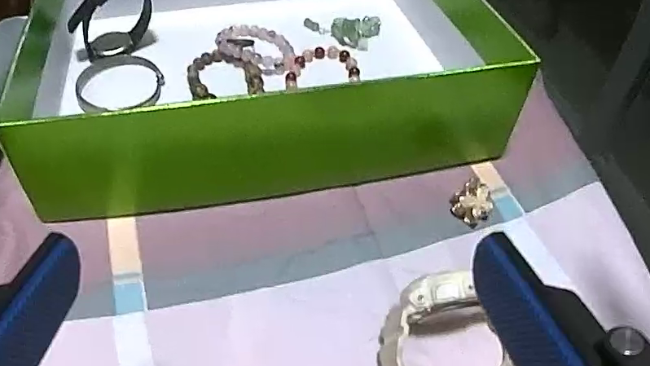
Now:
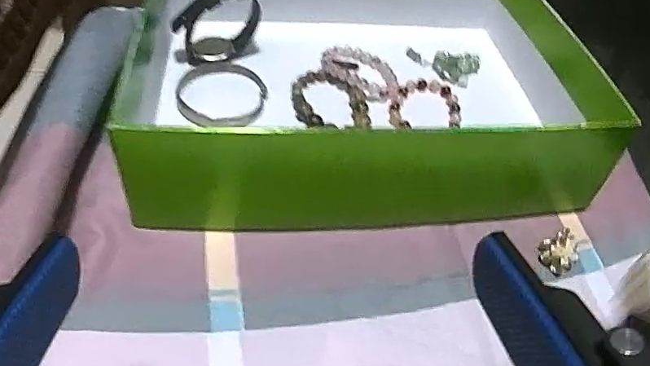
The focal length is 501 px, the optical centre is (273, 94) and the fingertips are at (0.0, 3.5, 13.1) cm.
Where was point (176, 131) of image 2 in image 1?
[65, 121]
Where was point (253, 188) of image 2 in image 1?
[152, 172]
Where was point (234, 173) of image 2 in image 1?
[131, 158]
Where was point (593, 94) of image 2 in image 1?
[494, 39]
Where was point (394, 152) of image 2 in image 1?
[292, 121]
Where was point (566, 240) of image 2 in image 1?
[476, 189]
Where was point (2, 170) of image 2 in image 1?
out of view
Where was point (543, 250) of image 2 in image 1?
[454, 203]
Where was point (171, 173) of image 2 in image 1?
[67, 165]
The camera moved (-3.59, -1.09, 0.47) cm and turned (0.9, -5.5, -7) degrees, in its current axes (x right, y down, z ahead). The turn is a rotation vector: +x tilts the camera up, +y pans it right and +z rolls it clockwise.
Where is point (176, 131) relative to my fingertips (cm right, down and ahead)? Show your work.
In image 1: (65, 121)
Lens distortion: too large to triangulate
Estimated depth ≈ 20.5 cm
Right of the camera = (x − centre x) × depth / focal length = (176 − 273) × 20.5 / 501 = -4.0 cm
Down from the camera = (y − centre y) × depth / focal length = (131 − 94) × 20.5 / 501 = 1.5 cm
Offset = (right, down, depth) − fingertips = (-4.0, 1.5, 20.5) − (0.0, 3.5, 13.1) = (-4.0, -2.0, 7.4) cm
Would closing now pinch that exact spot? no
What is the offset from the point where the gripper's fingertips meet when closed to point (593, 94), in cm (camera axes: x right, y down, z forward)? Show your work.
In image 1: (494, 39)
Lens distortion: too large to triangulate
Estimated depth ≈ 26.4 cm
Right of the camera ≈ 19.8 cm
Down from the camera ≈ 0.0 cm
Offset = (right, down, depth) − fingertips = (19.8, 0.0, 26.4) − (0.0, 3.5, 13.1) = (19.8, -3.5, 13.3) cm
Would closing now pinch that exact spot? no
